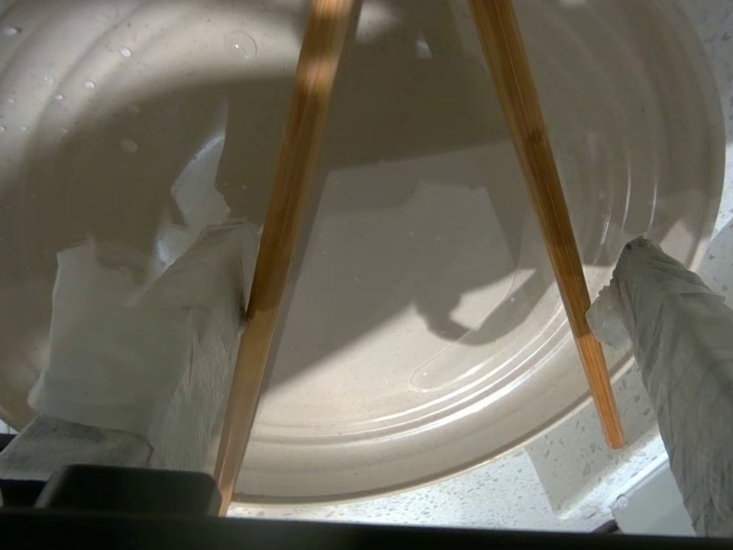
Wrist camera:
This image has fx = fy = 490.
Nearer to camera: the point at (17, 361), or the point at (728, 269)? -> point at (17, 361)
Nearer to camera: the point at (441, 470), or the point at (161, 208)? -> point at (161, 208)
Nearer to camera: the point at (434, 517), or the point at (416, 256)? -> point at (416, 256)
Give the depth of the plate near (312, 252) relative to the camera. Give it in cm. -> 15.1
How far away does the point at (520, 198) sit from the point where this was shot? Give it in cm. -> 14.8
